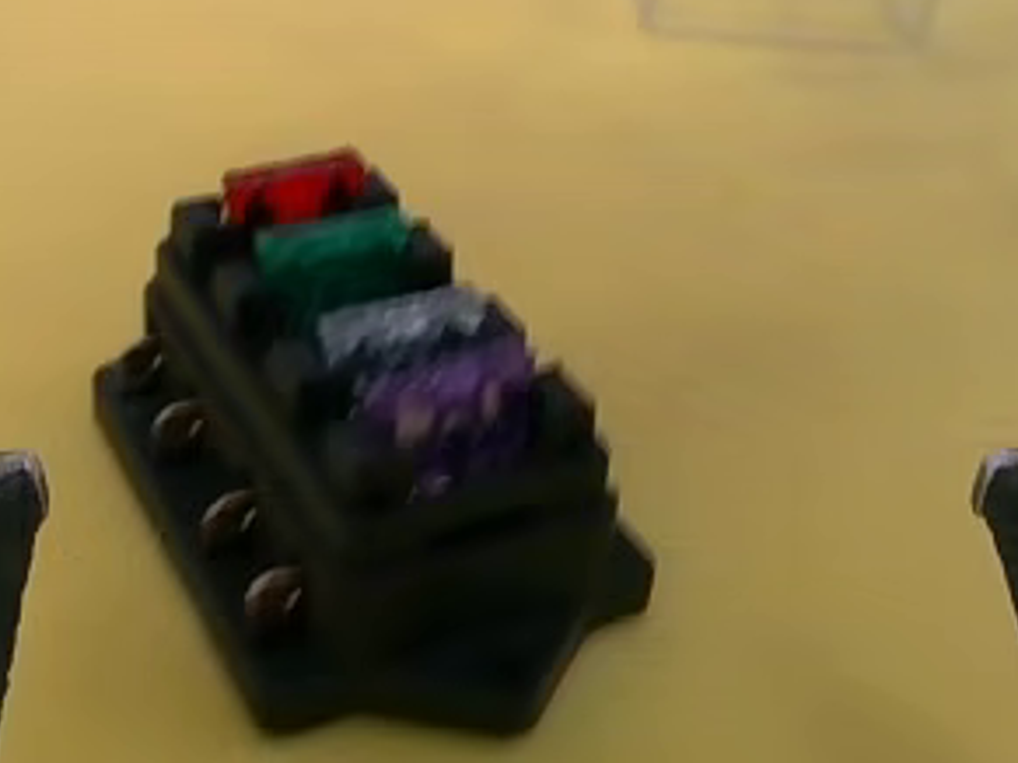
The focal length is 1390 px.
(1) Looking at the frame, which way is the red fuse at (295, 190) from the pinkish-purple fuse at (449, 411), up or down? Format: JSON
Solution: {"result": "up"}
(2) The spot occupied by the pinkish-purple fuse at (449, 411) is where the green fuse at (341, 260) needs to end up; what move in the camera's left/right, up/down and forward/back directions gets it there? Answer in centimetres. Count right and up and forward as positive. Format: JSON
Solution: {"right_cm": 1.2, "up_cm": -1.8, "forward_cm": -2.2}
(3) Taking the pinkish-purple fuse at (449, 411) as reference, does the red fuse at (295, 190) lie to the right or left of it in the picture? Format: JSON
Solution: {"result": "left"}
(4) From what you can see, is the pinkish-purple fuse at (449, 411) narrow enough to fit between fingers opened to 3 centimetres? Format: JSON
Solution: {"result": true}
